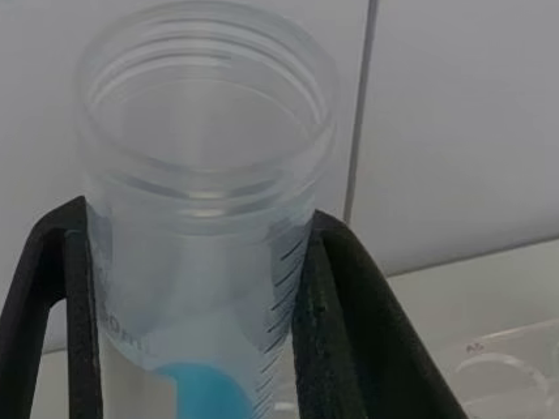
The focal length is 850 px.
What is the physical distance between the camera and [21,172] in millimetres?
317

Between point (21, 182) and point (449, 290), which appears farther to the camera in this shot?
point (449, 290)

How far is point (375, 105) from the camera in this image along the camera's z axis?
1.206 ft

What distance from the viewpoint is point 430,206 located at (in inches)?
16.65

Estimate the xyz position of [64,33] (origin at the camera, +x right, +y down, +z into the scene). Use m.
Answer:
(-0.075, -0.061, 0.288)

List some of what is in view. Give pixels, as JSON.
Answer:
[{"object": "blue test tube", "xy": [192, 337]}]

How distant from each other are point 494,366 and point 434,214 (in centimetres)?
7.7

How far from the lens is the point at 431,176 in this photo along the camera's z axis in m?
0.410

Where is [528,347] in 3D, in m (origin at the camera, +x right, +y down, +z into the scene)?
(0.112, 0.065, 0.415)

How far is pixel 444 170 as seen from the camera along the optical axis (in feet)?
1.347

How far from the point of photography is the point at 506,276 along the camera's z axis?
0.451 m

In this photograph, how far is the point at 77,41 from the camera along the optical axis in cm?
29.2

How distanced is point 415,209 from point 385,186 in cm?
2.8

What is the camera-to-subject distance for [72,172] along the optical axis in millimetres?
327

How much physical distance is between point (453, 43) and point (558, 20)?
0.047 m

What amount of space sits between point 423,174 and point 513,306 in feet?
0.276
